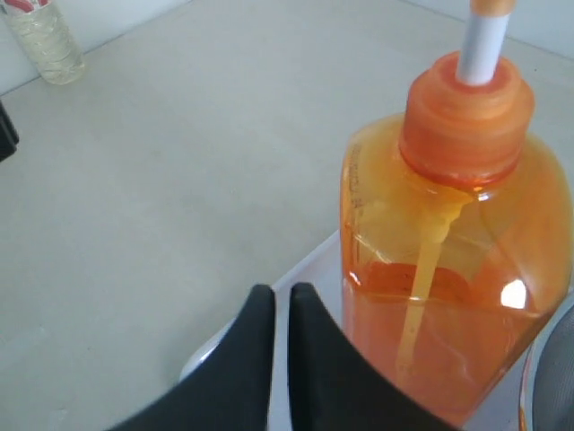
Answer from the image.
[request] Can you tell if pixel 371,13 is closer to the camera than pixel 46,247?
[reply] Nope
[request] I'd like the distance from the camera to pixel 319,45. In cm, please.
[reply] 60.6
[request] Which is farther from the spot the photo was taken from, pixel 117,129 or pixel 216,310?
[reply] pixel 117,129
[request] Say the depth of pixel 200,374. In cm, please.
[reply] 7.3
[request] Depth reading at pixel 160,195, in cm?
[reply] 45.2
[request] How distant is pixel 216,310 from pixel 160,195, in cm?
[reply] 15.0
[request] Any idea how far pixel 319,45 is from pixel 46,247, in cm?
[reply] 41.6
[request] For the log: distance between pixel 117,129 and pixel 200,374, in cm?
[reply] 50.8
